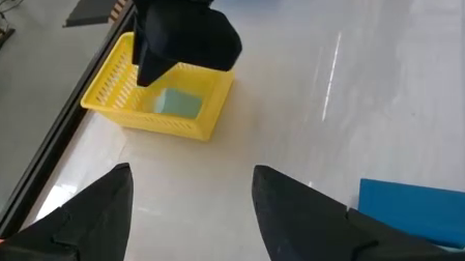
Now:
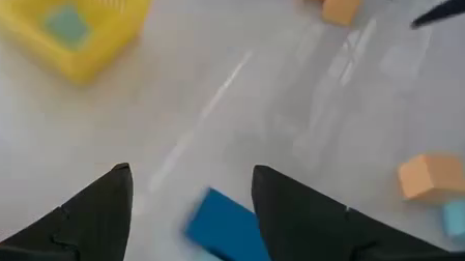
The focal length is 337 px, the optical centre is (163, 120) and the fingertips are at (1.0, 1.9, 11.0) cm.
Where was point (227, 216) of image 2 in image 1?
[396, 198]
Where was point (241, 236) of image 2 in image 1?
[422, 212]
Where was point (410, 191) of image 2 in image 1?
out of view
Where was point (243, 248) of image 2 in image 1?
[430, 221]
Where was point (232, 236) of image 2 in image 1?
[410, 214]
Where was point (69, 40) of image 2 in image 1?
[187, 112]
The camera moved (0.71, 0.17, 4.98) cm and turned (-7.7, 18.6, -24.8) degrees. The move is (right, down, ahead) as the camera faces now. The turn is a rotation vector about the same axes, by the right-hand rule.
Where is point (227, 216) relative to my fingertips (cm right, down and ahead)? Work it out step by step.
Match in image 1: (396, 198)
Lens distortion: small, but the parallax is too slight for a reliable depth
Depth ~ 21.9 cm
Right of the camera = (x - centre x) * depth / focal length = (227 - 163) * 21.9 / 337 = 4.2 cm
Down from the camera = (y - centre y) * depth / focal length = (216 - 120) * 21.9 / 337 = 6.2 cm
From the fingertips = (right, down, depth) - fingertips = (4.2, 6.2, 21.9) - (1.0, 1.9, 11.0) = (3.2, 4.3, 10.9) cm
Would the fingertips close on that exact spot? no
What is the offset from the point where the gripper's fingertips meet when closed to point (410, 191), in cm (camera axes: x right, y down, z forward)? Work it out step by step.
Match in image 1: out of view, so can't triangulate
Depth ~ 25.6 cm
Right of the camera ~ 19.0 cm
Down from the camera ~ 5.5 cm
From the fingertips = (right, down, depth) - fingertips = (19.0, 5.5, 25.6) - (1.0, 1.9, 11.0) = (18.0, 3.6, 14.6) cm
Would the fingertips close on that exact spot? no
